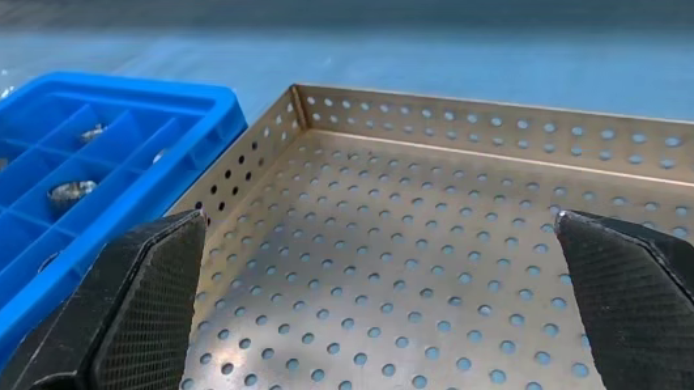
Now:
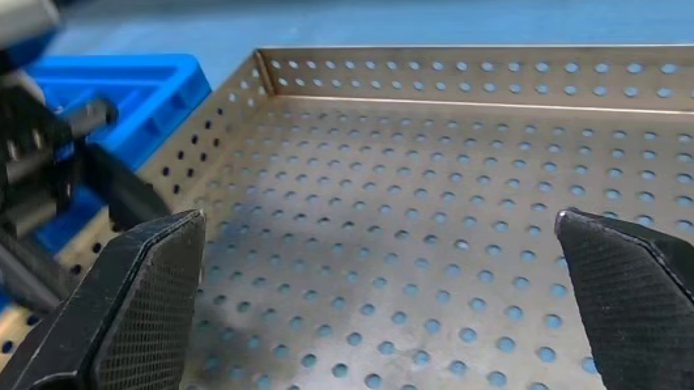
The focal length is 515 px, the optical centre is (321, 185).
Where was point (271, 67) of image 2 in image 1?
[306, 102]
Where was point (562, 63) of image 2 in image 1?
[599, 129]
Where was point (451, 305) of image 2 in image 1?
[472, 373]
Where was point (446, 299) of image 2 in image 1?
[467, 365]
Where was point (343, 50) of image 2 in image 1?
[378, 94]
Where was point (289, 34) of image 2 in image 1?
[324, 64]
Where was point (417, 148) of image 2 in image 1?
[446, 200]
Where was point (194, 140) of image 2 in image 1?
[227, 175]
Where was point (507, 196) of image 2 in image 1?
[534, 262]
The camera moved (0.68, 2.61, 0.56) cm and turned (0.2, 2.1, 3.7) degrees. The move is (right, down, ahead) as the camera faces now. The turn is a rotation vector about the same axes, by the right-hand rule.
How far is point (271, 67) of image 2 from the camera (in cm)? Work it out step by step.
Match in image 1: (306, 102)
Lens distortion: small
Without the rotation = (306, 102) rotated by (-0.2, -2.1, -3.7) degrees = (282, 105)
Disparity in y = 105 − 67 = 38 px
Pixels from centre = 105 − 185 = -80 px
Depth = (focal length × move down − pixels from centre × move ahead) ÷ disparity = (515 × 2.61 − (-80) × 0.56) ÷ 38 = (1344.15 − (-44.8)) ÷ 38 = 1388.95 ÷ 38 = 36.6 cm
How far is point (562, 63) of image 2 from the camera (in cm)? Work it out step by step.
Match in image 1: (599, 129)
Lens distortion: small
Without the rotation = (599, 129) rotated by (-0.2, -2.1, -3.7) degrees = (571, 115)
Disparity in y = 115 − 63 = 52 px
Pixels from centre = 115 − 185 = -70 px
Depth = (focal length × move down − pixels from centre × move ahead) ÷ disparity = (515 × 2.61 − (-70) × 0.56) ÷ 52 = (1344.15 − (-39.2)) ÷ 52 = 1383.35 ÷ 52 = 26.6 cm
